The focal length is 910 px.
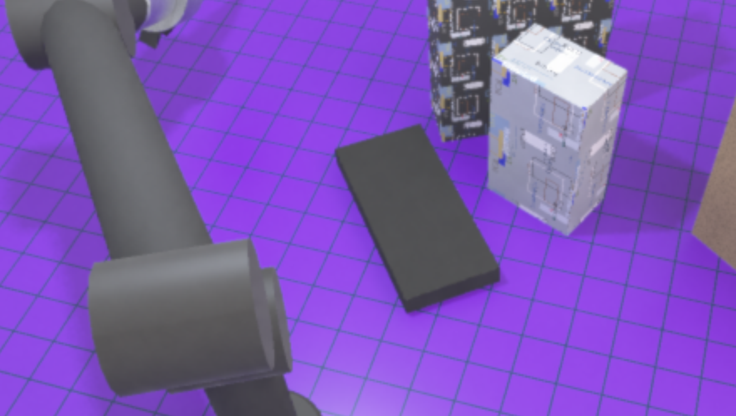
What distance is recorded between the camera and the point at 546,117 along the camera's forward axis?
2.565 ft

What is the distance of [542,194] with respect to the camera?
853 mm

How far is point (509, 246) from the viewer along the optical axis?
86.5 cm

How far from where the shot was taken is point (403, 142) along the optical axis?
0.93 metres

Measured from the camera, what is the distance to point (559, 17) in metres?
0.86

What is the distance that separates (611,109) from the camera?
784 millimetres

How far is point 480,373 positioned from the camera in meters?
0.78

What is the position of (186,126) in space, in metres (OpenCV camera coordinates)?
(-0.191, -0.086, 1.005)

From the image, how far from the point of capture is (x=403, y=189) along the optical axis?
89.1 cm

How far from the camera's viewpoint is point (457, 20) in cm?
84.3

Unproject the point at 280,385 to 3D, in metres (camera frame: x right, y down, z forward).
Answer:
(-0.061, 0.125, 0.642)
